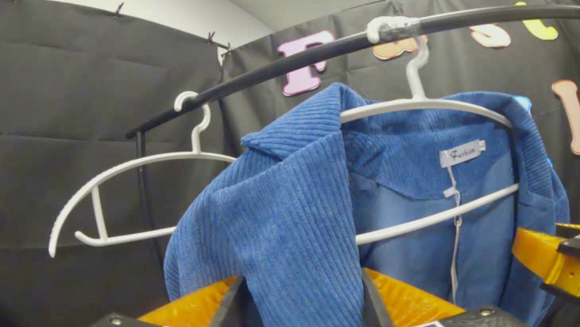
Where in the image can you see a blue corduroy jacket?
(292, 231)

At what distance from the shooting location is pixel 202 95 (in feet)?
1.020

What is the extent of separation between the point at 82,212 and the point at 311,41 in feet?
4.163

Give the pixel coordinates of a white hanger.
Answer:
(419, 106)

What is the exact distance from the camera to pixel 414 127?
0.579 ft

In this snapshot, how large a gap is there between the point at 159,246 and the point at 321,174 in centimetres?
45.5

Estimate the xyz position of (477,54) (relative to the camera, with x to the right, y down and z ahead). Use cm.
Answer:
(69.6, -43.9, 66.2)

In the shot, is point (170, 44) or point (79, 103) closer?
point (79, 103)

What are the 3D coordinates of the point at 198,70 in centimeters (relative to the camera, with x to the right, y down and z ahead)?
(-49.7, -55.9, 121.7)

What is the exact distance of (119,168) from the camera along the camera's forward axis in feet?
0.785

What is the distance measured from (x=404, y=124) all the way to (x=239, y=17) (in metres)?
2.866

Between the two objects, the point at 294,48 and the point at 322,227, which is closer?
the point at 322,227

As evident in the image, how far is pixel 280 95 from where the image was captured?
1.108 m

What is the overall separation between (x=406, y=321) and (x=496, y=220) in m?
0.184

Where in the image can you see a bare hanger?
(98, 213)

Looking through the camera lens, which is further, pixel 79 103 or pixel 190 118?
pixel 190 118

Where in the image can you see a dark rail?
[499,15]

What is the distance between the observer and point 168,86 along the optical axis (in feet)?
3.423

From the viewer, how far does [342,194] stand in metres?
0.112

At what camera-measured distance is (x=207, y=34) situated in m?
1.365

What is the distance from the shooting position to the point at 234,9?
2272mm
